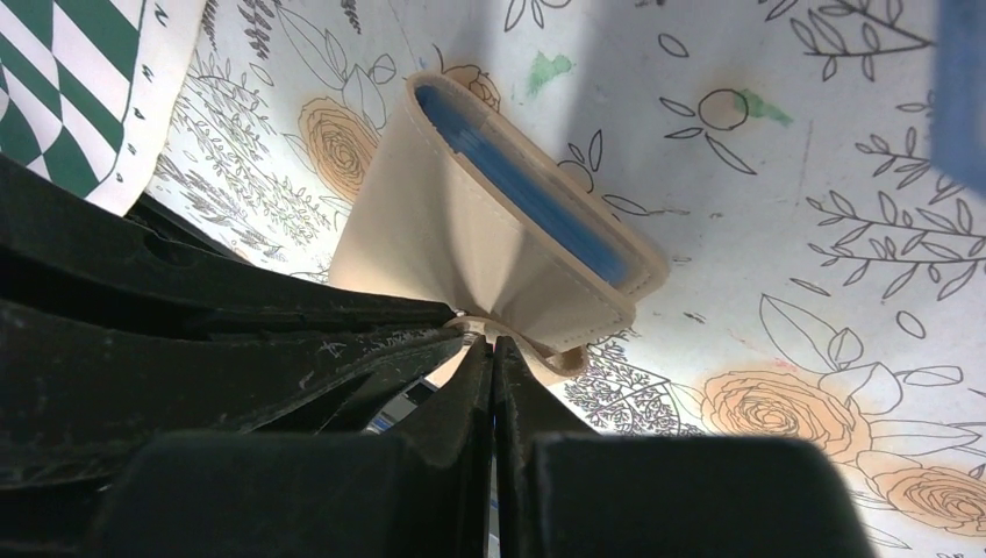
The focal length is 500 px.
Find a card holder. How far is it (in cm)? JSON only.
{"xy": [477, 233], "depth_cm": 12.4}
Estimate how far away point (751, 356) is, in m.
0.125
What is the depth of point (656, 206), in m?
0.111
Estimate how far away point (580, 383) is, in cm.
17.3
